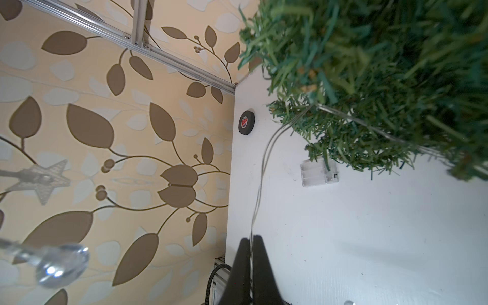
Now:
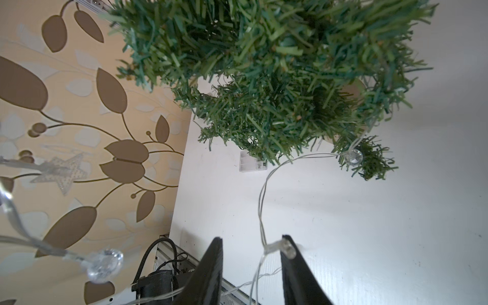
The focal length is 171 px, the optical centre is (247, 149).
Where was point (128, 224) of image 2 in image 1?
[186, 248]
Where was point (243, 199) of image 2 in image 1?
[312, 218]
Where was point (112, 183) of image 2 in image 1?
[169, 209]
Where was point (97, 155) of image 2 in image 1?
[155, 183]
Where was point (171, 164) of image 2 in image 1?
[218, 184]
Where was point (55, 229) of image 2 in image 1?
[126, 257]
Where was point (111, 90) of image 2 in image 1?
[162, 120]
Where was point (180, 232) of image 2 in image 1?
hidden
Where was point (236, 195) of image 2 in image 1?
[302, 213]
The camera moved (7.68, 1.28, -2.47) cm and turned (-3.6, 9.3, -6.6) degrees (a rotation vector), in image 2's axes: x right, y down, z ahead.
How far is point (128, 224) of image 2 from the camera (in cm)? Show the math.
Same point in image 1: (186, 248)
Lens distortion: small, but non-square pixels can throw off triangulation
Depth ≈ 64.5 cm
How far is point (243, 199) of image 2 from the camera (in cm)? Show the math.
Same point in image 1: (312, 218)
Lens distortion: small, but non-square pixels can throw off triangulation
Depth ≈ 43.0 cm
